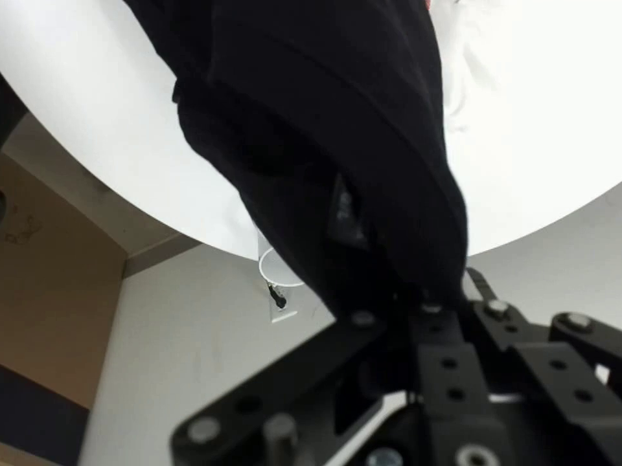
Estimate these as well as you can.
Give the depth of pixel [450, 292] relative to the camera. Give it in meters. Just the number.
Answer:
0.133
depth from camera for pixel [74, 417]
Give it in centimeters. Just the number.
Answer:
123.8
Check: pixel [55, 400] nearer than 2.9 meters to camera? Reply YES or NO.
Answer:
YES.
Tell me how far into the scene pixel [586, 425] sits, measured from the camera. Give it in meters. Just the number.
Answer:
0.076
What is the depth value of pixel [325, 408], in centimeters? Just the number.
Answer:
10.3
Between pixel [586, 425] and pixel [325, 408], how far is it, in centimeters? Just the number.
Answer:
5.1
